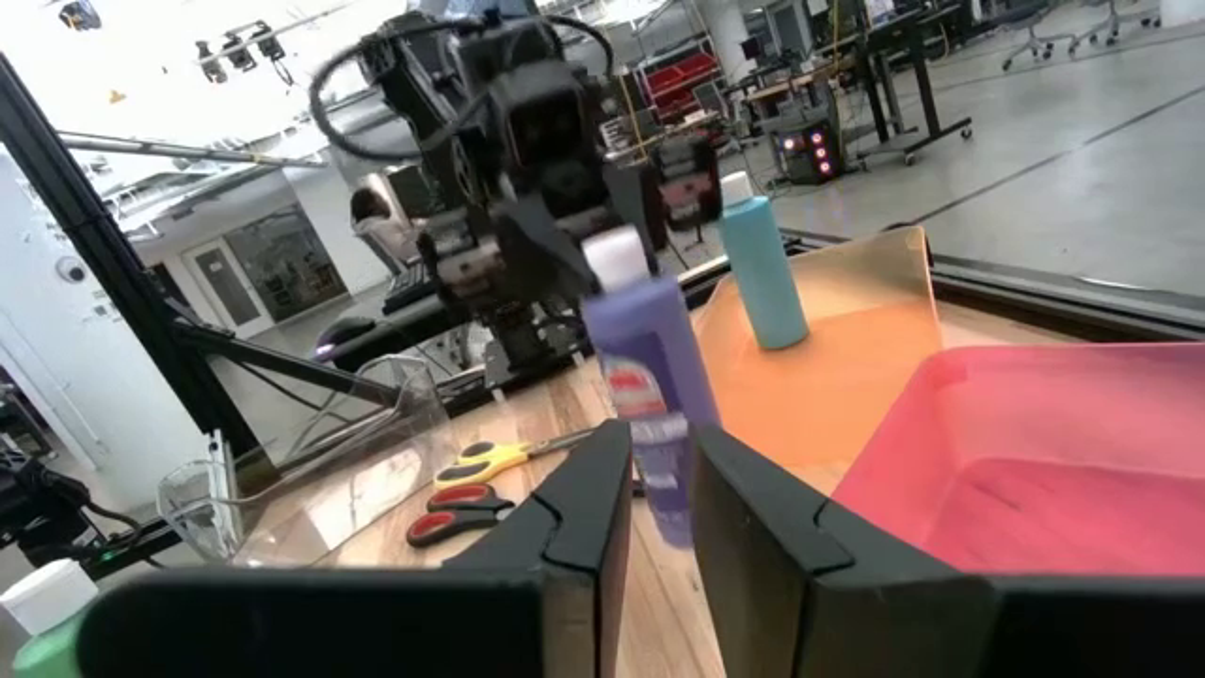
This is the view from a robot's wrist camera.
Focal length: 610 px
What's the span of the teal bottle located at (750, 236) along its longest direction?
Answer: 0.163 m
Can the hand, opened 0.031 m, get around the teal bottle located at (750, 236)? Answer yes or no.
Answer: No
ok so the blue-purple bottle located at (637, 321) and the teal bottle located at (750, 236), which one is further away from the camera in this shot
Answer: The teal bottle
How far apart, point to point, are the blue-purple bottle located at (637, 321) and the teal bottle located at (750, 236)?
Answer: 0.297 m
